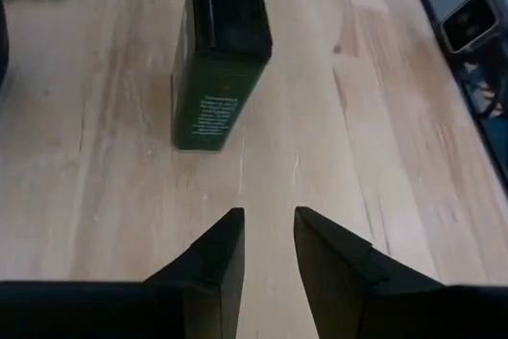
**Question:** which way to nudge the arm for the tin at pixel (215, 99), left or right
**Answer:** Left.

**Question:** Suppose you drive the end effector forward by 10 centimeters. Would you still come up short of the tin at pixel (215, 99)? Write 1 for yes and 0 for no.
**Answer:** 0

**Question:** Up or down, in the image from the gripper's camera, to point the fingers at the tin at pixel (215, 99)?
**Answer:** Up.

